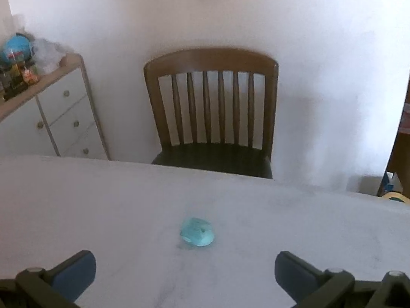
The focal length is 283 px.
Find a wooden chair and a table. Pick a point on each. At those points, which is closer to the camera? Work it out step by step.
Wooden chair: at (212, 111), depth ≈ 98.7 cm
Table: at (79, 202), depth ≈ 37.9 cm
Depths: 37.9 < 98.7
Answer: table
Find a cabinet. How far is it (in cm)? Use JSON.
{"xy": [49, 111], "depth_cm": 88.5}
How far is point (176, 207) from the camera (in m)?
0.35
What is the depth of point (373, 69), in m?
0.77
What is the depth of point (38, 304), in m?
0.07
